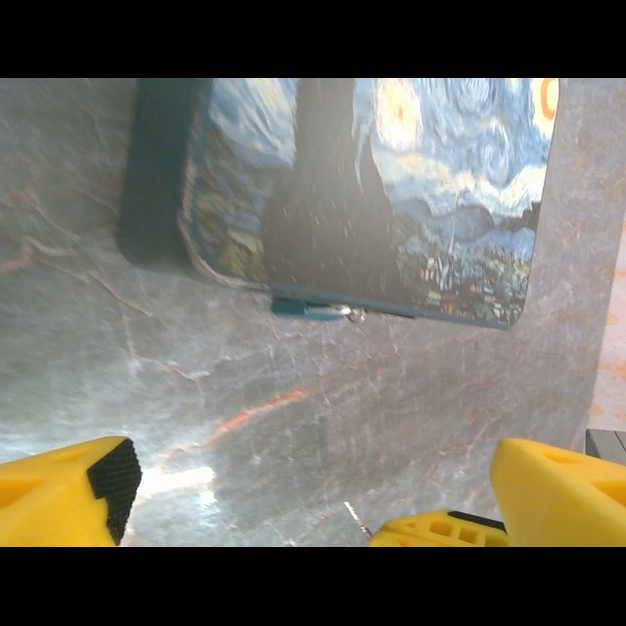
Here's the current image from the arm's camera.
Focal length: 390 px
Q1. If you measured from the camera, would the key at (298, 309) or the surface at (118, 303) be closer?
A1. the surface at (118, 303)

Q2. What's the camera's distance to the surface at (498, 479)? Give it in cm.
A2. 9.1 centimeters

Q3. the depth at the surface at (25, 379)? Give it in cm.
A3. 12.8 centimeters

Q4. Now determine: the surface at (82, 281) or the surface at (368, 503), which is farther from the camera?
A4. the surface at (368, 503)

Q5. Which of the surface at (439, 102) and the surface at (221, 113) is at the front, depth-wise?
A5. the surface at (221, 113)

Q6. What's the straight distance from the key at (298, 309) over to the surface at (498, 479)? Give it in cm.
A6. 10.1 centimeters

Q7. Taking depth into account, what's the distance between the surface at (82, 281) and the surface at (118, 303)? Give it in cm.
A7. 1.4 centimeters

